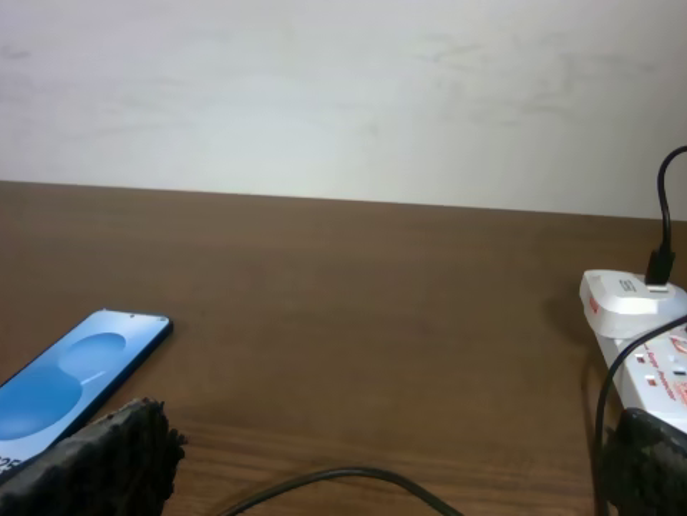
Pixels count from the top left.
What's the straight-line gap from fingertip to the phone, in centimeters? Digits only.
32.0
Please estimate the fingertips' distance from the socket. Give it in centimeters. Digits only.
29.0
